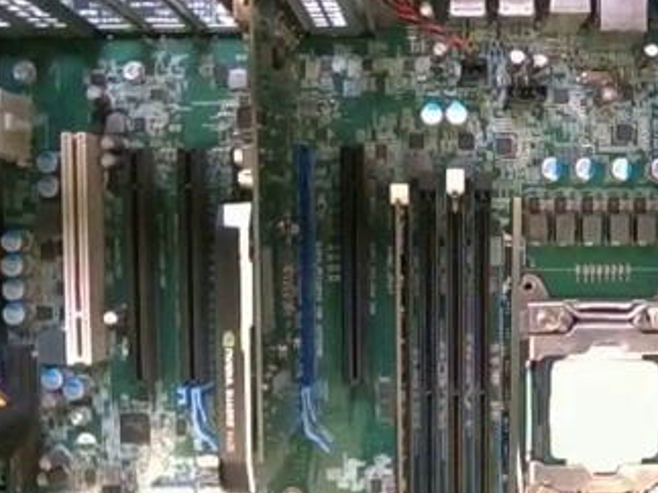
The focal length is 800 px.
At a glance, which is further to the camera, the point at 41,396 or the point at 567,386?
the point at 41,396

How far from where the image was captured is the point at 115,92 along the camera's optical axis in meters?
0.33

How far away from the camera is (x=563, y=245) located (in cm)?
29.7

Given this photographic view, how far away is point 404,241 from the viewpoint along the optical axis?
305 mm

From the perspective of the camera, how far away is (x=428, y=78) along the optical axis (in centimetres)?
31.0

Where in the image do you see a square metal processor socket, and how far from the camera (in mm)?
(604, 410), 292 mm

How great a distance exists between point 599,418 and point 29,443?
8.48 inches

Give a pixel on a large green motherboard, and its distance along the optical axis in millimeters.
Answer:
(610, 135), 300 millimeters

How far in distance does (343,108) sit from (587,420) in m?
0.15

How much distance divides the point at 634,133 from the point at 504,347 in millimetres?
97

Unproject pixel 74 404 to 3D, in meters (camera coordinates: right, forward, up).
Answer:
(-0.098, 0.325, -0.062)

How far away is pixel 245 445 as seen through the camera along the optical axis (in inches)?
9.67

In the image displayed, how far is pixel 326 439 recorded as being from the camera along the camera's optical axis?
313 millimetres

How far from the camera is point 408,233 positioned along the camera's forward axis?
0.30 metres

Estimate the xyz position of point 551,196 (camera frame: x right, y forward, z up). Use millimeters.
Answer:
(85, 302, 19)

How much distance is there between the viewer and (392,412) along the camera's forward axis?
309mm

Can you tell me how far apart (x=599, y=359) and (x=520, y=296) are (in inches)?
1.53

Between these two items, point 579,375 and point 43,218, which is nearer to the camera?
point 579,375
